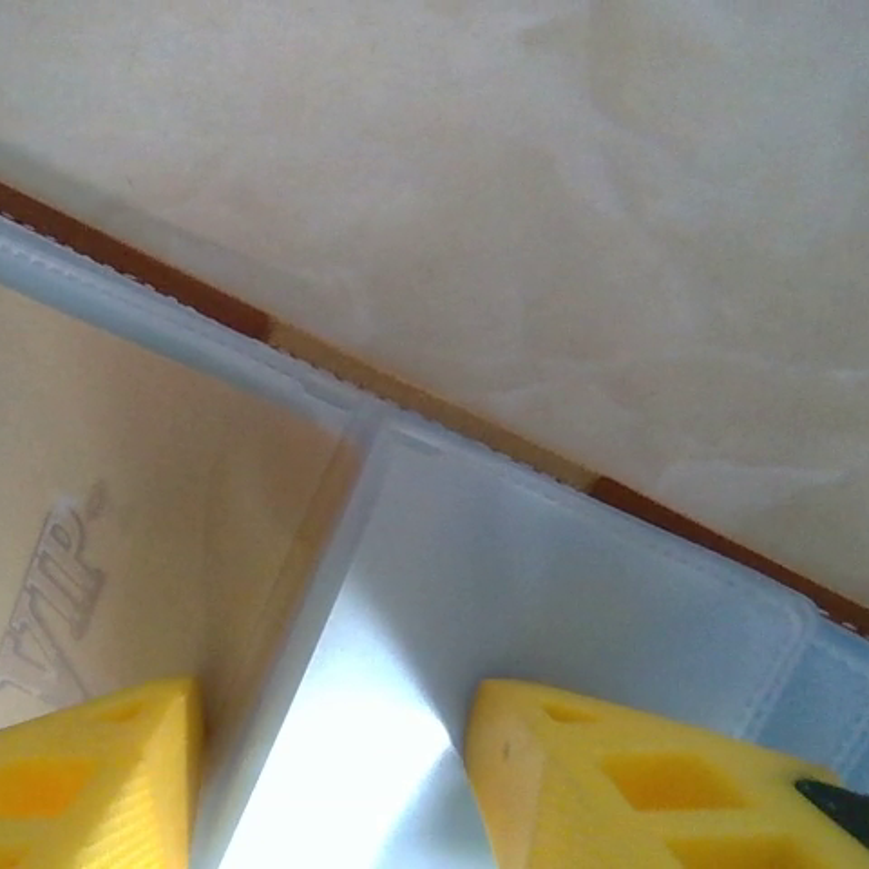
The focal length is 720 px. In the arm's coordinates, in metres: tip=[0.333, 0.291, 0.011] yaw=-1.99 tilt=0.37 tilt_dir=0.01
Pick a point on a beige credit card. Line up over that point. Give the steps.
Beige credit card: at (40, 580)
Spot straight below the gripper: (352, 711)
Offset right in the image ~ -0.040 m
Offset up in the image ~ 0.017 m
Image right, in the arm's axes = (cos(yaw), sin(yaw)) = (cos(-1.99), sin(-1.99)) = (-0.407, -0.913)
Image up, in the arm's axes = (-sin(yaw), cos(yaw)) = (0.913, -0.407)
Move = offset right * image right + offset up * image up = -0.040 * (-0.407, -0.913) + 0.017 * (0.913, -0.407) = (0.032, 0.030) m
New position = tip + move = (0.333, 0.291) + (0.032, 0.030) = (0.365, 0.321) m
Length of the move = sqrt(0.032**2 + 0.030**2) = 0.044 m
Lined up before moving (within 0.02 m)? 0.044 >= 0.02, so no
